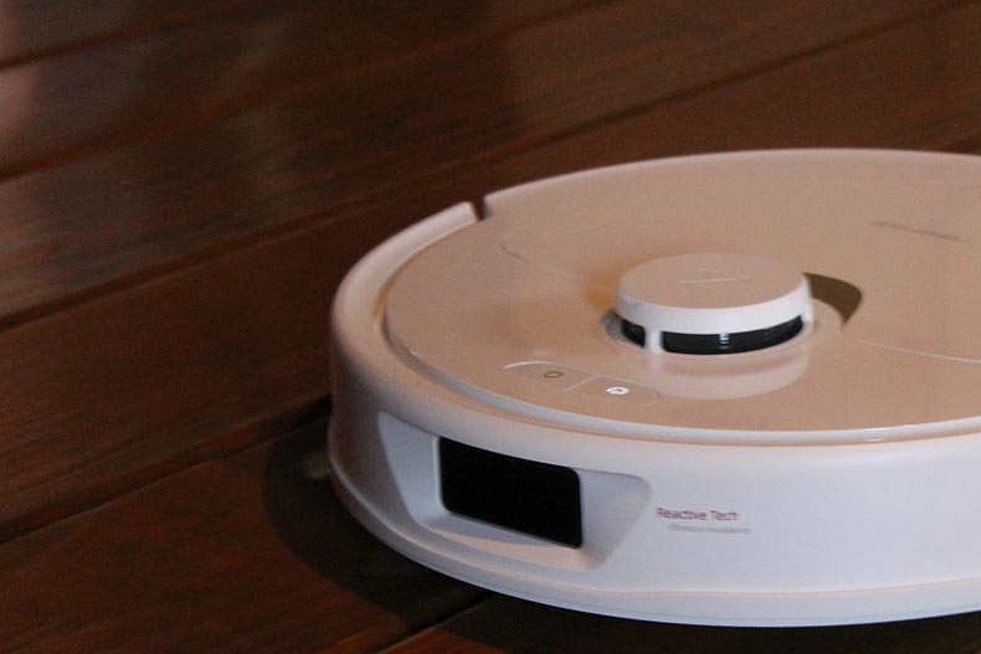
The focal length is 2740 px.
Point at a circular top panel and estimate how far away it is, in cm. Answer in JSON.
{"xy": [879, 292], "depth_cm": 104.1}
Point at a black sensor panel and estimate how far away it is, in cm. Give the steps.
Pixel: (512, 492)
Endpoints: (440, 464), (581, 521)
Apparent size = sqrt((581 - 440)**2 + (521 - 464)**2) = 152 px
Actual size ~ 5.5 cm
Depth = focal length * actual size / apparent size = 2740 * 5.5 / 152 = 99.1 cm
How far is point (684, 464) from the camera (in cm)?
93.3
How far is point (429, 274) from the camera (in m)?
1.088
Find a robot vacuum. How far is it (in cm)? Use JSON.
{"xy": [806, 389], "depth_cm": 97.2}
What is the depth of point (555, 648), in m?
0.997
